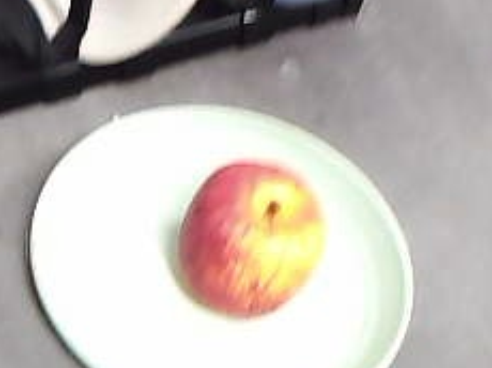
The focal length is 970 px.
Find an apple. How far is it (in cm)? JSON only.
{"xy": [251, 234], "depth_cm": 46.0}
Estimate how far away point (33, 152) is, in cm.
54.5
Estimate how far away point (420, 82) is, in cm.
63.7
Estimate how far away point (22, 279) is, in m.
0.497
